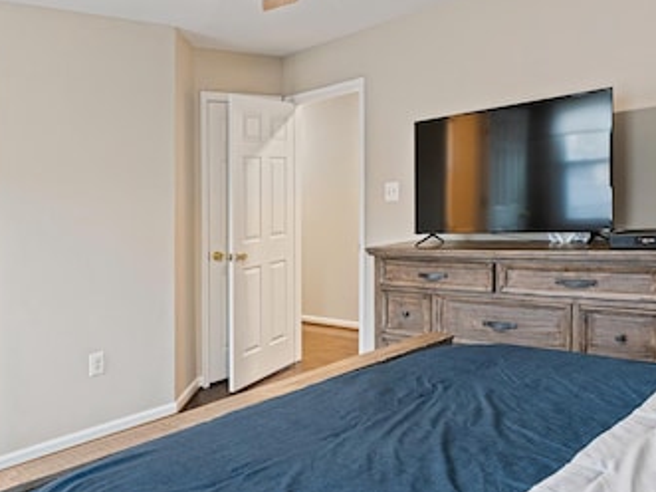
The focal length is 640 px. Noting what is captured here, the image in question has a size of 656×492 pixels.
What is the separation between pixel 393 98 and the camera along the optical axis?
160 inches

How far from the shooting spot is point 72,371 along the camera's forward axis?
359 cm

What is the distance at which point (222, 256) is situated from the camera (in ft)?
15.1

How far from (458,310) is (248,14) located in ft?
6.78

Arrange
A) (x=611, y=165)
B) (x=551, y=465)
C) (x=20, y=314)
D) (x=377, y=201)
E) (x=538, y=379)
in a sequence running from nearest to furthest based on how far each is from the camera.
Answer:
(x=551, y=465)
(x=538, y=379)
(x=611, y=165)
(x=20, y=314)
(x=377, y=201)

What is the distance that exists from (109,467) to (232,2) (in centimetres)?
284

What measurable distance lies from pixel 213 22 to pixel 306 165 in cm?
310

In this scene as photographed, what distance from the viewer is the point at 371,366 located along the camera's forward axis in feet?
6.46

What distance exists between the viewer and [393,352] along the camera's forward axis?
2218 mm

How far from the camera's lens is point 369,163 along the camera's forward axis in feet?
13.9

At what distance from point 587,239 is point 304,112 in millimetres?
4154

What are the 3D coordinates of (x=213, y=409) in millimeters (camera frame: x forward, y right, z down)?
(1636, -284, 399)

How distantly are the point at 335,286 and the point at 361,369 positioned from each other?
4722mm

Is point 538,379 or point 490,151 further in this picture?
point 490,151

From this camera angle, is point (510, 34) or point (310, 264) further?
point (310, 264)

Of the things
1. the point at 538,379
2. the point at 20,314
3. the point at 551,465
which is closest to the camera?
the point at 551,465

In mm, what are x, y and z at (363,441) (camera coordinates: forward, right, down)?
(1291, 69, 374)

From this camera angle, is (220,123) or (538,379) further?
(220,123)

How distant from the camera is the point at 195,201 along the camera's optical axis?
14.6ft

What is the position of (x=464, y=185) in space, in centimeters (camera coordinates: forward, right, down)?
(346, 74, -33)

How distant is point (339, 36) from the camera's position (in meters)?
4.33

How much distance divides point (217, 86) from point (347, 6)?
1269mm

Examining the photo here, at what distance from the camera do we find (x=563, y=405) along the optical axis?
1488 millimetres
